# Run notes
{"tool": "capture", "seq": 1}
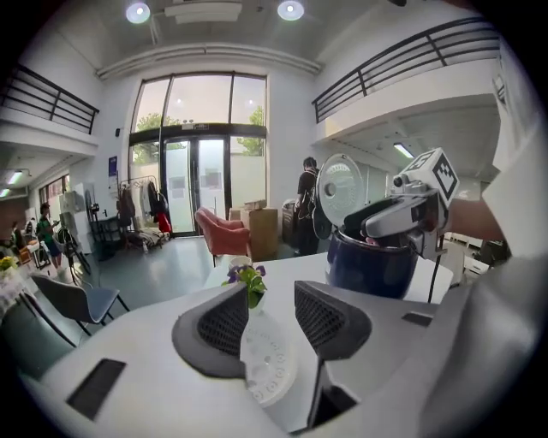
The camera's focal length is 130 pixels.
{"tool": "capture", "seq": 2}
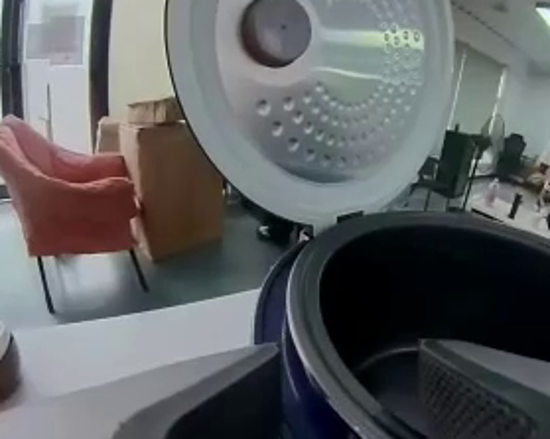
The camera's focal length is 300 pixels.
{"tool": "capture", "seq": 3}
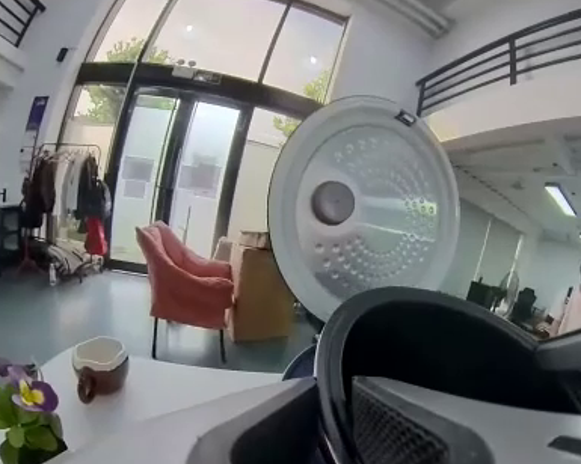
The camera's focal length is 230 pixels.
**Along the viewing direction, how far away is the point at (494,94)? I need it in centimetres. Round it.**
154 cm

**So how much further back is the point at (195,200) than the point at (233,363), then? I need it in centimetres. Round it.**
141 cm

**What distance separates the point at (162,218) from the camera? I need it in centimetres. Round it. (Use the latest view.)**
283 cm

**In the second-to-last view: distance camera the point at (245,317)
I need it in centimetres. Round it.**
45 cm

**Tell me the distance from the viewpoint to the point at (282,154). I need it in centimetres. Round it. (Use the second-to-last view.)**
20 cm

